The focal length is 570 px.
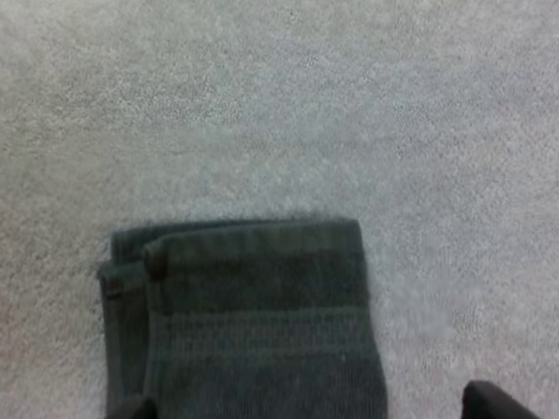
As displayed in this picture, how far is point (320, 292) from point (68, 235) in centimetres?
13.4

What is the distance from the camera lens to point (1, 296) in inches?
11.35

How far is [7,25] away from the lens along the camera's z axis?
310mm

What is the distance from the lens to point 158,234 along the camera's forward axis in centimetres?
30.1

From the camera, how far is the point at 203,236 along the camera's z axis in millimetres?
301

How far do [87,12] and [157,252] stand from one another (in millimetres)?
136

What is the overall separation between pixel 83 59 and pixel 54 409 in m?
0.181

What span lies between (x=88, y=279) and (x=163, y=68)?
0.119 meters

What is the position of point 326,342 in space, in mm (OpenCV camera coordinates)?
(24, 70, 297)

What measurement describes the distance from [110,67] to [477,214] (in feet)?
0.704

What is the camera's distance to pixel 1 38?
0.309 metres

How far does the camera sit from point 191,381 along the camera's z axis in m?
0.290

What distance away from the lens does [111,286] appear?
11.69 inches

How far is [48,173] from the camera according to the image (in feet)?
0.984

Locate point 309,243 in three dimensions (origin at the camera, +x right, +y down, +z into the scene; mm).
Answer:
(16, 18, 303)

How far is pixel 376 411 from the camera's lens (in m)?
0.294

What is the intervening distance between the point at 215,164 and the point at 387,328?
127 mm

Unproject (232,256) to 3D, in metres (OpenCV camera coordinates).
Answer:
(-0.025, 0.025, 0.299)
